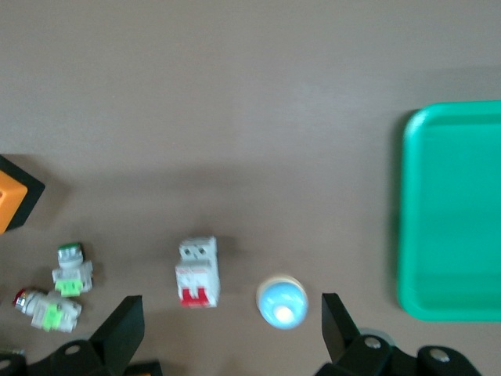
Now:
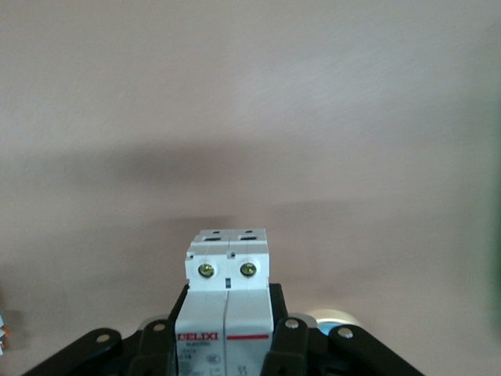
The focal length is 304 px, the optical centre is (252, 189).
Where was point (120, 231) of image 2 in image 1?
[165, 218]
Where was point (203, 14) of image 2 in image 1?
[219, 104]
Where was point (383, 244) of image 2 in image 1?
[317, 235]
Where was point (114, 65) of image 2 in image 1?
[170, 127]
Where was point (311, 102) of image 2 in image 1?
[276, 152]
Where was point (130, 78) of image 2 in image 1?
[178, 135]
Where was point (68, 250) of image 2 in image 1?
[134, 228]
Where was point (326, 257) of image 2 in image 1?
[283, 241]
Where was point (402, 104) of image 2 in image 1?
[327, 155]
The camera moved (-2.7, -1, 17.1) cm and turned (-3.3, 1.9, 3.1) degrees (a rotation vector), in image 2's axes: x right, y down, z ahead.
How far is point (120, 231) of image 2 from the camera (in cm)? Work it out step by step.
Same point in image 1: (165, 218)
Lens distortion: small
Corrected for the turn = (165, 218) rotated by (3.3, -1.9, -3.1) degrees = (156, 206)
Parallax in x = 156 − 120 = 36 px
Pixels from centre = 156 − 252 = -96 px
Depth = (focal length × move right − pixels from centre × move ahead) / parallax = (304 × (-2.7) − (-96) × 17.1) / 36 = (-820.8 − (-1641.6)) / 36 = 820.8 / 36 = 22.8 cm
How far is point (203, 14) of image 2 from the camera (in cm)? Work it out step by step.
Same point in image 1: (219, 104)
Lens distortion: small
Corrected for the turn = (219, 104) rotated by (3.3, -1.9, -3.1) degrees = (203, 87)
Parallax in y = 87 − 14 = 73 px
Pixels from centre = 87 − 189 = -102 px
Depth = (focal length × move down − pixels from centre × move ahead) / parallax = (304 × (-1) − (-102) × 17.1) / 73 = (-304 − (-1744.2)) / 73 = 1440.2 / 73 = 19.7 cm
